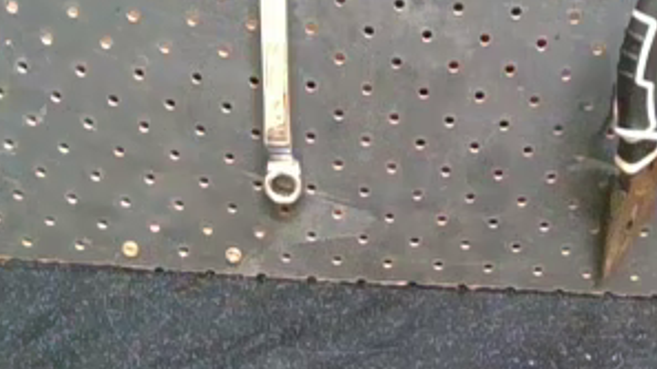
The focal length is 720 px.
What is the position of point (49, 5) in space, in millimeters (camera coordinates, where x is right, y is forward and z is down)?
(-121, 345, -79)

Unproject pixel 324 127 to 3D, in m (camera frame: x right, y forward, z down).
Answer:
(0.000, 0.349, -0.027)

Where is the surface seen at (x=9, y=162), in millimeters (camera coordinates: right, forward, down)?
(-153, 381, -10)

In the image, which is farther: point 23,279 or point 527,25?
point 23,279

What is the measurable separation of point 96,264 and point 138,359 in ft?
0.27

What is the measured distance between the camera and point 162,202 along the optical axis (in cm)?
37.8

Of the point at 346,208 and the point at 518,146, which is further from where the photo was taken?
the point at 346,208

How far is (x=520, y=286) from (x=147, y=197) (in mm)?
197

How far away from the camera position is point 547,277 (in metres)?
0.36

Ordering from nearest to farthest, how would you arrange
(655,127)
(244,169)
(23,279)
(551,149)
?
(655,127)
(551,149)
(244,169)
(23,279)

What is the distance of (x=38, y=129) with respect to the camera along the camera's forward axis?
371mm

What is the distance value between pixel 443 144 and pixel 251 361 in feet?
0.44

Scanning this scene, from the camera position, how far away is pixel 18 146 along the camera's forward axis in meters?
0.38

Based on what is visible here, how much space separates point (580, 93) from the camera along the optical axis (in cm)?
32.3

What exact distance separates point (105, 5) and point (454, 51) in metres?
0.16

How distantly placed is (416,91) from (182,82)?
0.11 metres

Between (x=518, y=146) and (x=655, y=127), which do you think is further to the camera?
(x=518, y=146)

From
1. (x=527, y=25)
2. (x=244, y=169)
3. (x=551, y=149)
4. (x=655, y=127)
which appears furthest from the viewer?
(x=244, y=169)

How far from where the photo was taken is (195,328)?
1.158ft

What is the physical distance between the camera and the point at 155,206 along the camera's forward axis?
14.93 inches

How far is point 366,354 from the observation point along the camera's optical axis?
33.3 centimetres

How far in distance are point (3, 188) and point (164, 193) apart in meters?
0.08

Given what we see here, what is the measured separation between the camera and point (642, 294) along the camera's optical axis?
0.36 metres
